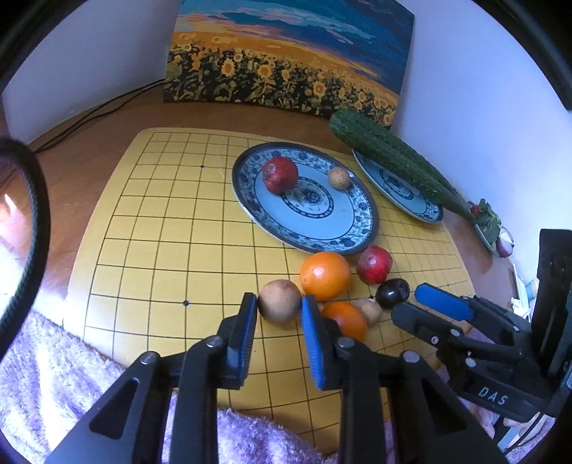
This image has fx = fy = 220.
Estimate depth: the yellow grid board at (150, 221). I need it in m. 0.148 m
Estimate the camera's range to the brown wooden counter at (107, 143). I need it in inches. 7.4 in
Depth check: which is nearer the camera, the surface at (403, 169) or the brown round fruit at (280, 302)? The brown round fruit at (280, 302)
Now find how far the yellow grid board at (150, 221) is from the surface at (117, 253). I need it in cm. 3.6 cm
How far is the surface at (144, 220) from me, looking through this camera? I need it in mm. 147 mm
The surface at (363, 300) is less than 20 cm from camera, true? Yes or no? Yes
